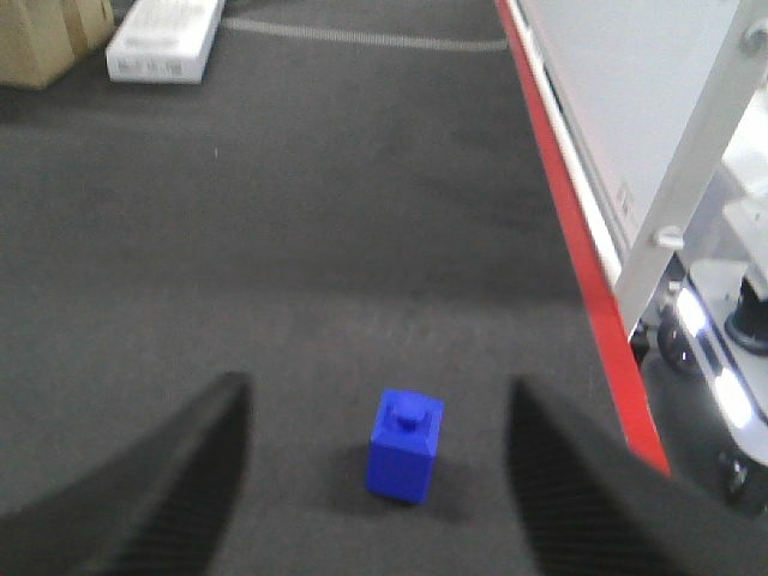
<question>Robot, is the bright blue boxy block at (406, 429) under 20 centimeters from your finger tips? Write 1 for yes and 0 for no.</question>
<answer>0</answer>
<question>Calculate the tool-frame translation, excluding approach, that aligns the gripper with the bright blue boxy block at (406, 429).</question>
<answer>1.9 centimeters right, 17.9 centimeters down</answer>
